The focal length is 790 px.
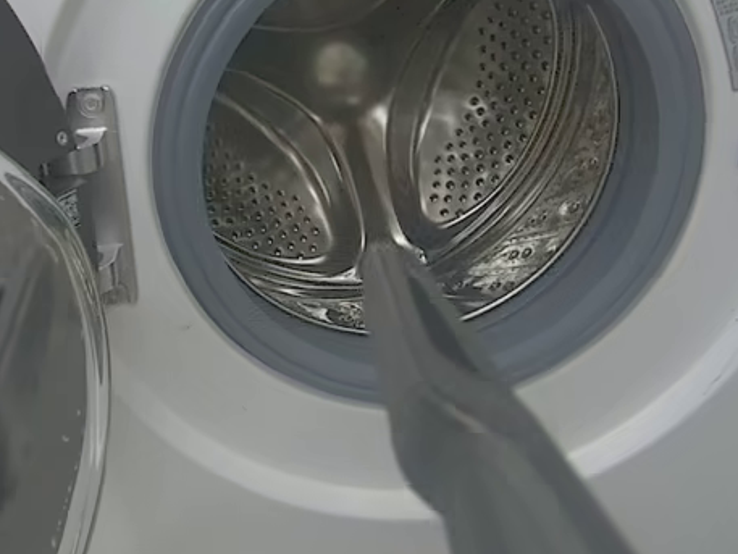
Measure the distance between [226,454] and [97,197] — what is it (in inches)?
8.04

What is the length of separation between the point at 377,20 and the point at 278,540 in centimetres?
53.4

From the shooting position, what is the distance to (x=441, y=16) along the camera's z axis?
2.786 ft

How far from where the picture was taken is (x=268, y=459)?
22.35 inches

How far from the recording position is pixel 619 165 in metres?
0.551

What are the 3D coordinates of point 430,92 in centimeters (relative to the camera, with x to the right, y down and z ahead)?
(6.5, -20.3, 87.9)

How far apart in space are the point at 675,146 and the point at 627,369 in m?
0.158

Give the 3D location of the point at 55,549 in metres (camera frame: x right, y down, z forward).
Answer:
(-0.136, 0.119, 0.335)

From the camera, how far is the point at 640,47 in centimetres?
49.5

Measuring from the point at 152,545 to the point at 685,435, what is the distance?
0.380m

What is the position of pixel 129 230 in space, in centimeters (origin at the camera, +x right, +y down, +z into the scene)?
(-15.2, -2.9, 48.6)

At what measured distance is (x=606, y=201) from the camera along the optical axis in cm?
56.2

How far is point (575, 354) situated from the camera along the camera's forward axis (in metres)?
0.574

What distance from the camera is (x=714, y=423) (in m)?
0.590

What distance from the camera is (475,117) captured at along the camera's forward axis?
2.945 feet

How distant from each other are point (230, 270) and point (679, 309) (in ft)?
0.995

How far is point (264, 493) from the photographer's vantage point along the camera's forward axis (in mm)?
559
